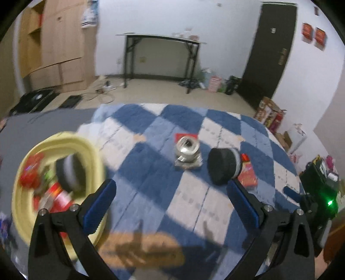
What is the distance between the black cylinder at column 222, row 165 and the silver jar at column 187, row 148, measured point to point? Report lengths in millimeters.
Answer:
approx 72 mm
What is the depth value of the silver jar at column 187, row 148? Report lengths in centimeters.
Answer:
Maybe 25 cm.
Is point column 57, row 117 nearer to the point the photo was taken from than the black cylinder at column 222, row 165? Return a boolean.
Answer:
false
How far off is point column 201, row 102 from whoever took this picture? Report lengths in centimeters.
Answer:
It's roughly 157 cm from the lens.
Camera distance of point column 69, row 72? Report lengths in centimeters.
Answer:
The camera is 114 cm from point column 69, row 72.
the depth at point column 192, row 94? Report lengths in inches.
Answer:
Point column 192, row 94 sits about 66 in away.
